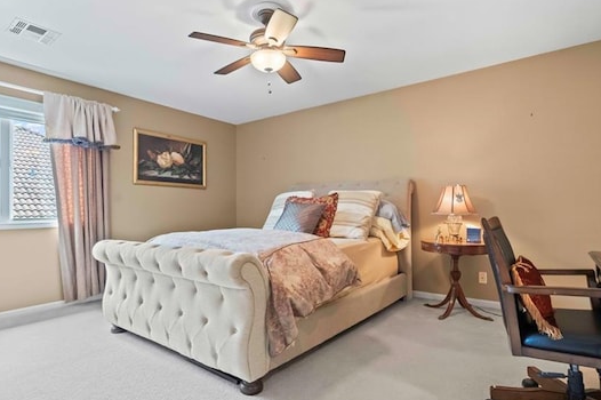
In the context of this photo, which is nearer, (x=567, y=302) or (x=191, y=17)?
(x=191, y=17)

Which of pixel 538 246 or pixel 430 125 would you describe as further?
pixel 430 125

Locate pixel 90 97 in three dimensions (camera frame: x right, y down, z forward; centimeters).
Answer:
(-234, -114, 380)

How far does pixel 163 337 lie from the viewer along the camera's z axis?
7.59 ft

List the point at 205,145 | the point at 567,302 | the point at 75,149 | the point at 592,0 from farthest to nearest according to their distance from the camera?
the point at 205,145 > the point at 75,149 > the point at 567,302 > the point at 592,0

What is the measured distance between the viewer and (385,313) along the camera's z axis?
326cm

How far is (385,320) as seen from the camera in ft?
10.1

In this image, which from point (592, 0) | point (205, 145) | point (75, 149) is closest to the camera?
point (592, 0)

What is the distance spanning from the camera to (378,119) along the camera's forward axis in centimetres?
410

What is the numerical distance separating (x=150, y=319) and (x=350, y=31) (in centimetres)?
265

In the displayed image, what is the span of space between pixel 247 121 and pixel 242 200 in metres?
1.26

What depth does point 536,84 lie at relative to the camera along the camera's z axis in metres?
3.17

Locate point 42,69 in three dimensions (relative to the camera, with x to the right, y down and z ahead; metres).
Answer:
(-2.55, -1.29, 3.37)

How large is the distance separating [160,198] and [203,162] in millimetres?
869

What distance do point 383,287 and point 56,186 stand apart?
11.2 feet

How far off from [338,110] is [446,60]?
4.94 feet

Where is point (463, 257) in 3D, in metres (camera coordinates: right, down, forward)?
(1.71, 0.61, 3.54)

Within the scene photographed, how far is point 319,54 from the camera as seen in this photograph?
2439 millimetres

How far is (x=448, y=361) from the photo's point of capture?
7.33 feet

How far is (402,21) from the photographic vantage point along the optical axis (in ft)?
8.38

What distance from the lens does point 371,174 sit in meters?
4.15

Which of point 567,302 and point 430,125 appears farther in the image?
point 430,125

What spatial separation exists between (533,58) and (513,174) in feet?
3.55
